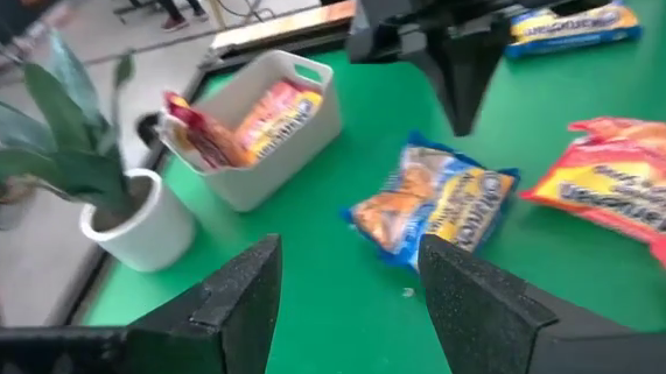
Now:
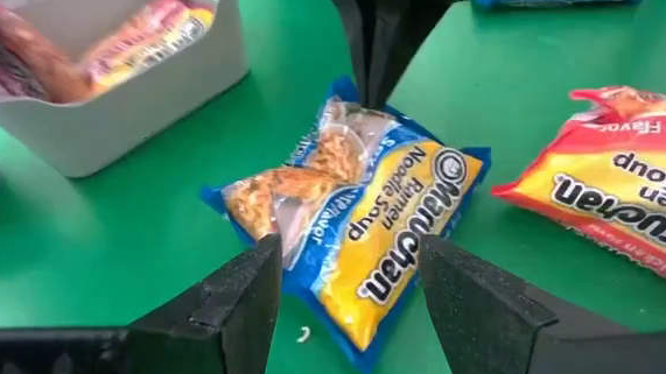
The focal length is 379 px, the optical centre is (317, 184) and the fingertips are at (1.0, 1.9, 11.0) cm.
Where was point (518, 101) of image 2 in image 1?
[542, 129]
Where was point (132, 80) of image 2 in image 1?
[278, 149]
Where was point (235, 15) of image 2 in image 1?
[334, 95]
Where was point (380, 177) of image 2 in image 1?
[446, 194]
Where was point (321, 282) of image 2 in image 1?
[416, 257]
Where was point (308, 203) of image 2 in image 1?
[402, 213]
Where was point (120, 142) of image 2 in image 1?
[269, 187]
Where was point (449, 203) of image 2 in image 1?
[492, 206]
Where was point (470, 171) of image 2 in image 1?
[505, 185]
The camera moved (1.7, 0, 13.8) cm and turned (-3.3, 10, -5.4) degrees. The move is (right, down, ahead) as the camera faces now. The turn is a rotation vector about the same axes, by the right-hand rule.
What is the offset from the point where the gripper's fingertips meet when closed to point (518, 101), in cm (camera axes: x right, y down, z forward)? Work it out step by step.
In image 1: (542, 129)
Lens distortion: small
With the camera's turn undone = (542, 129) rotated by (3.3, -10, 5.4) degrees = (466, 129)
Parallax in x = 466 − 518 = -52 px
Pixels from centre = 466 − 317 = 149 px
Depth = (focal length × move right − pixels from centre × move ahead) / parallax = (379 × 1.7 − 149 × 13.8) / (-52) = (644.3 − 2056.2) / (-52) = -1411.9 / (-52) = 27.2 cm
Right of the camera = (x − centre x) × depth / focal length = (518 − 317) × 27.2 / 379 = 14.4 cm
Down from the camera = (y − centre y) × depth / focal length = (101 − 184) × 27.2 / 379 = -6.0 cm
From the fingertips = (right, down, depth) − fingertips = (14.4, -6.0, 27.2) − (1.0, 1.9, 11.0) = (13.4, -7.9, 16.2) cm
Between the fingers? no
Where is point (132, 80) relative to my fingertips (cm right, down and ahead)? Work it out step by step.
In image 1: (278, 149)
Lens distortion: small
With the camera's turn undone = (278, 149) rotated by (3.3, -10, 5.4) degrees = (213, 118)
Parallax in x = 213 − 132 = 81 px
Pixels from centre = 213 − 317 = -104 px
Depth = (focal length × move right − pixels from centre × move ahead) / parallax = (379 × 1.7 − (-104) × 13.8) / 81 = (644.3 − (-1435.2)) / 81 = 2079.5 / 81 = 25.7 cm
Right of the camera = (x − centre x) × depth / focal length = (132 − 317) × 25.7 / 379 = -12.5 cm
Down from the camera = (y − centre y) × depth / focal length = (80 − 184) × 25.7 / 379 = -7.1 cm
From the fingertips = (right, down, depth) − fingertips = (-12.5, -7.1, 25.7) − (1.0, 1.9, 11.0) = (-13.5, -9.0, 14.7) cm
Between the fingers? no
